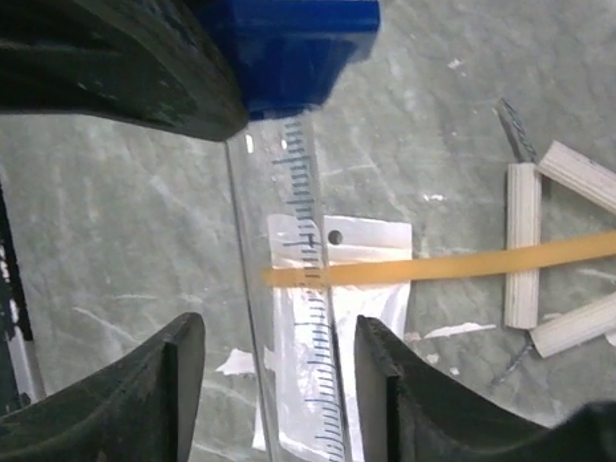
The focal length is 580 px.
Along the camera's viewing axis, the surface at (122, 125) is 26.0 cm out.
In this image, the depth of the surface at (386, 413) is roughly 9.3 cm.
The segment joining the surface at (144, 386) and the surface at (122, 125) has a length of 18.5 cm.
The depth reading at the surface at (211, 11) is 10.3 cm.
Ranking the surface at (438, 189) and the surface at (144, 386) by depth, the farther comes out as the surface at (438, 189).
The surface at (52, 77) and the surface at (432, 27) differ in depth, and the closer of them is the surface at (52, 77).
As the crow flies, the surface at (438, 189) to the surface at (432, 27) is 5.7 cm.
